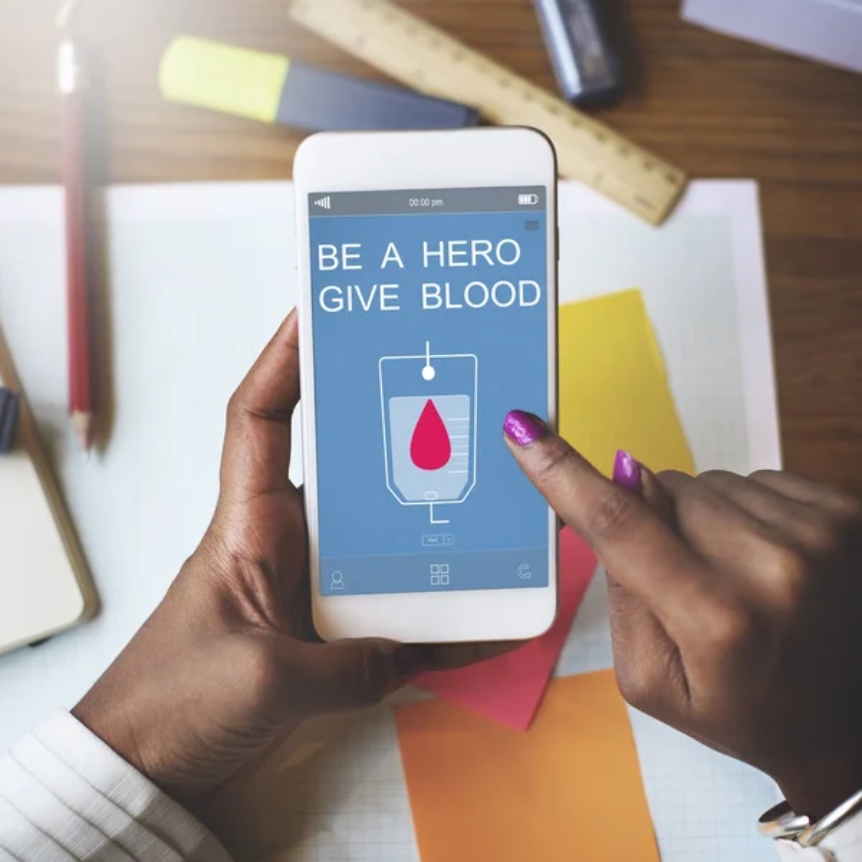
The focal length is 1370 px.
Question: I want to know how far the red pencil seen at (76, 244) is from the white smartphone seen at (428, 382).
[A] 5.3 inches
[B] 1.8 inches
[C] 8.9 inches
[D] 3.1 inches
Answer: [A] 5.3 inches

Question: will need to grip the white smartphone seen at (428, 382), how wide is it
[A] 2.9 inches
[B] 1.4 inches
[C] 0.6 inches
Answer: [A] 2.9 inches

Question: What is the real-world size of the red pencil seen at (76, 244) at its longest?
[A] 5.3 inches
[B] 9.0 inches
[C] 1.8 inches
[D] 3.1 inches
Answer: [A] 5.3 inches

